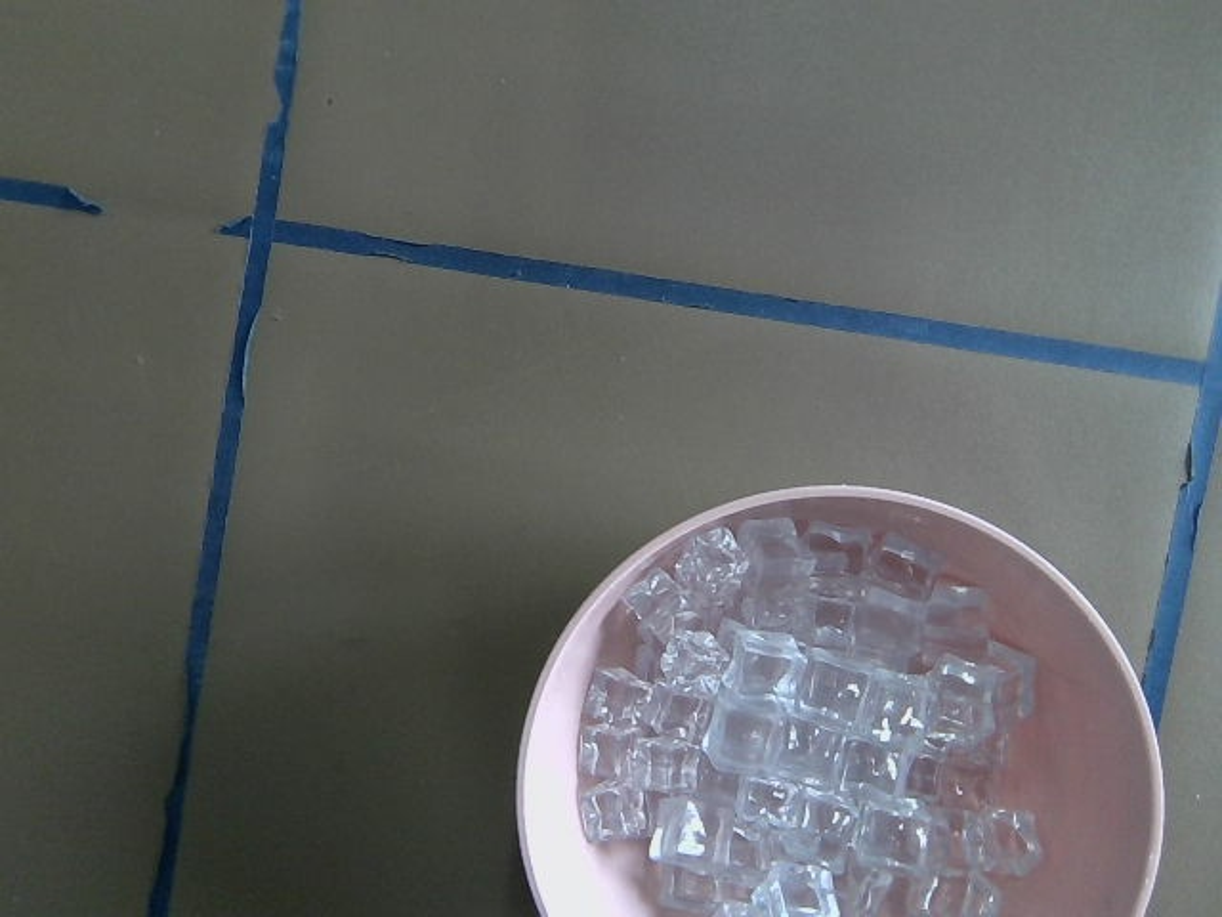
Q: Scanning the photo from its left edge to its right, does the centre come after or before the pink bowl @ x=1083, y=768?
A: Before.
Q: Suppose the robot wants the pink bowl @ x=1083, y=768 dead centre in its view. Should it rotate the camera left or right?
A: Right.
